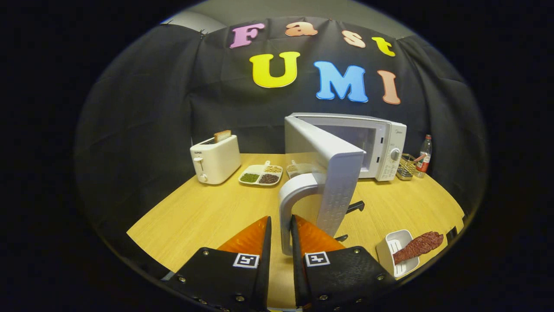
(1) For this image, determine the depth of the white toaster near x=215, y=160.
Options: 0.05 meters | 0.10 meters | 0.45 meters | 0.21 meters
Solution: 0.45 meters
(2) Tell me how far into the scene the white microwave near x=385, y=143 sits, measured from the camera.
Options: 0.51 meters | 0.37 meters
Solution: 0.37 meters
(3) Distance of the point at x=186, y=125 from the lens?
Options: 0.75 meters | 1.95 meters | 0.47 meters | 1.21 meters
Solution: 0.75 meters
(4) Compare the depth of the point at x=366, y=97 and the point at x=230, y=151. Which is farther?
Options: the point at x=366, y=97 | the point at x=230, y=151
Solution: the point at x=366, y=97
(5) What's the distance to the point at x=262, y=235 from the camera position?
Options: 0.19 meters | 0.10 meters
Solution: 0.10 meters
